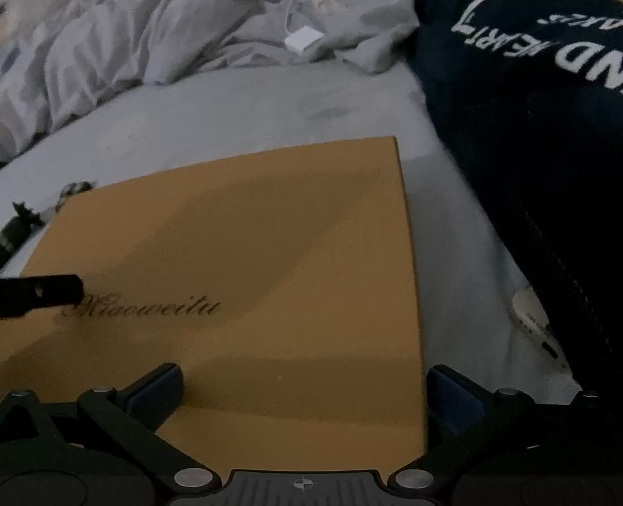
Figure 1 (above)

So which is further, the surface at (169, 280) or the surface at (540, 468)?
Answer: The surface at (169, 280).
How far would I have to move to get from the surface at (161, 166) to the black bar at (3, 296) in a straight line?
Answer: 0.262 m.
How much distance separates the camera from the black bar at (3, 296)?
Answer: 0.134 m.
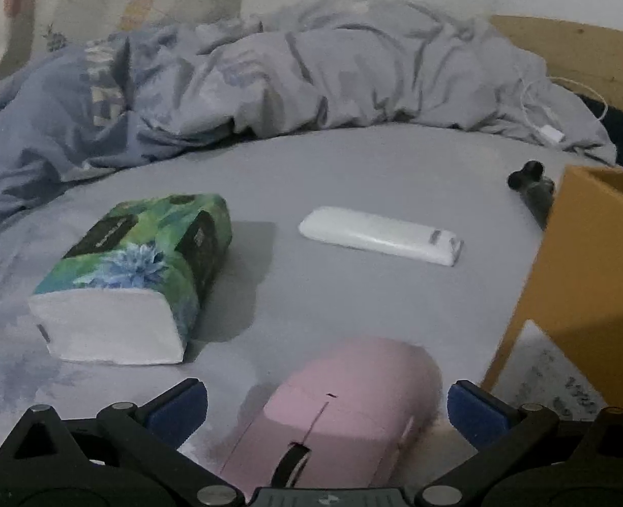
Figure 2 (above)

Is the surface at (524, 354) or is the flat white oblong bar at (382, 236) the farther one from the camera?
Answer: The flat white oblong bar at (382, 236).
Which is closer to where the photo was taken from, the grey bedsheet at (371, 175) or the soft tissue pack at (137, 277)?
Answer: The soft tissue pack.
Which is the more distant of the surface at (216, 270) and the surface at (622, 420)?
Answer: The surface at (216, 270).
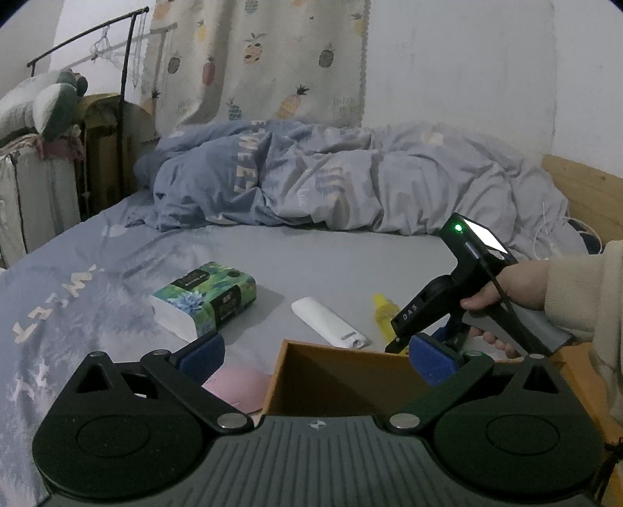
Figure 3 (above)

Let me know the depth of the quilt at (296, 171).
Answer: 0.755 m.
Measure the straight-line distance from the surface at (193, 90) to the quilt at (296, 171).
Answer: 0.754 m.
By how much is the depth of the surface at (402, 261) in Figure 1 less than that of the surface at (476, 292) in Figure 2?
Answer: 0.084 m.
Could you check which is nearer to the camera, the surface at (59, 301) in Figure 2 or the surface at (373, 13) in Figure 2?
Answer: The surface at (59, 301) in Figure 2.
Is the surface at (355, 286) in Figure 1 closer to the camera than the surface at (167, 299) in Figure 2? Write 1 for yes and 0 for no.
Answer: 1
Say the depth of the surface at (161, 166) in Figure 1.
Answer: 0.371 m.
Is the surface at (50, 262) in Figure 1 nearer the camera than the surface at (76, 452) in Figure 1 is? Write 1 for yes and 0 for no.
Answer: 0
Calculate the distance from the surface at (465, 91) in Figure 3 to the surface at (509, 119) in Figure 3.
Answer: 0.256 m.
